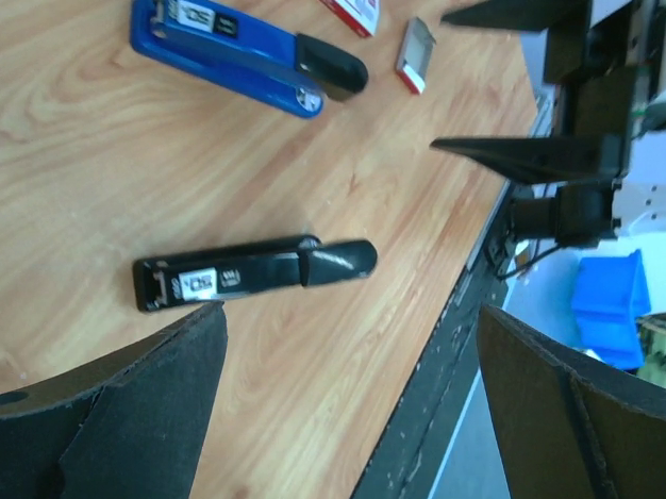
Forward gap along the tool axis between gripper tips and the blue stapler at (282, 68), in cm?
19.7 cm
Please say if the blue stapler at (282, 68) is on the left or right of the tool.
left
